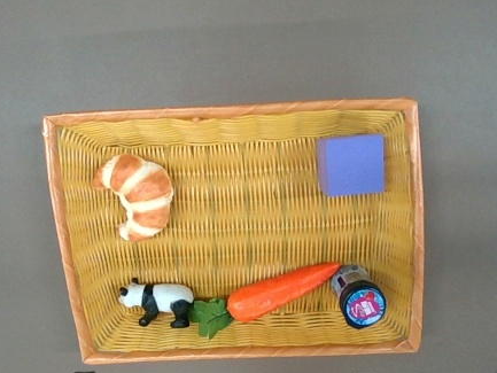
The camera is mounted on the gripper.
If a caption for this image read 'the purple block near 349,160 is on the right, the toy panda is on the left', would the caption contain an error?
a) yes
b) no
b)
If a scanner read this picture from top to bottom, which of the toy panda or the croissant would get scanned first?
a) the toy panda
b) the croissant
b)
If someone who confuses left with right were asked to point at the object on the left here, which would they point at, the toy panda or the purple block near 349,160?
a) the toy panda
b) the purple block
b)
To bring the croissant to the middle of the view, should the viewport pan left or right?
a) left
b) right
a)
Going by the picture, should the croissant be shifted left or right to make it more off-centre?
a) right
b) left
b)
